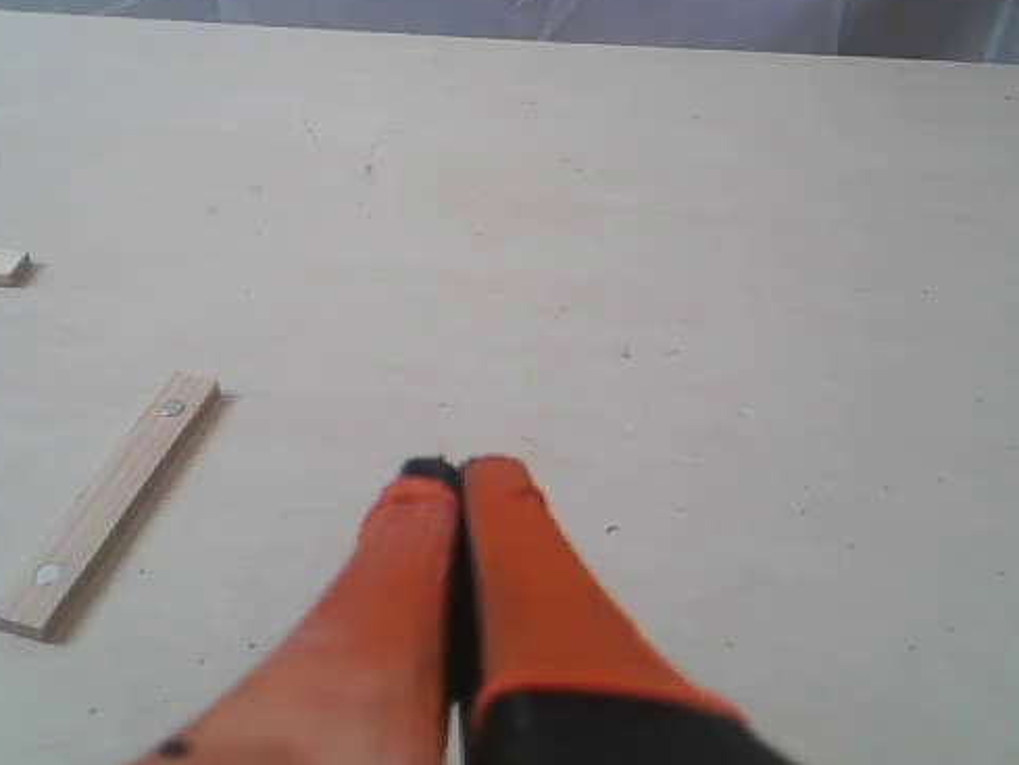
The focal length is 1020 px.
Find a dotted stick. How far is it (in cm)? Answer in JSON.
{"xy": [109, 505], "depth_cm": 34.2}
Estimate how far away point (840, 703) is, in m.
0.29
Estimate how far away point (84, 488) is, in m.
0.35
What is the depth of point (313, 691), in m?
0.07
